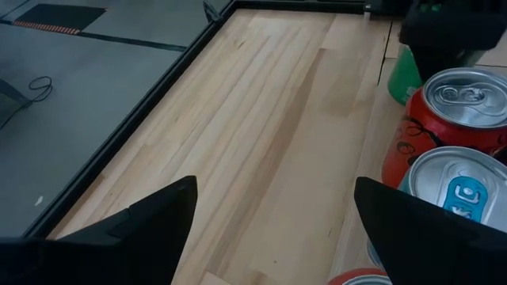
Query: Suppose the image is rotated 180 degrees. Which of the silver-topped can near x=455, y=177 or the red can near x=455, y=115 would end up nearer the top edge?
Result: the silver-topped can
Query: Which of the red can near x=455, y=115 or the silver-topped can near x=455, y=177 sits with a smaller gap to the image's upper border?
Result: the red can
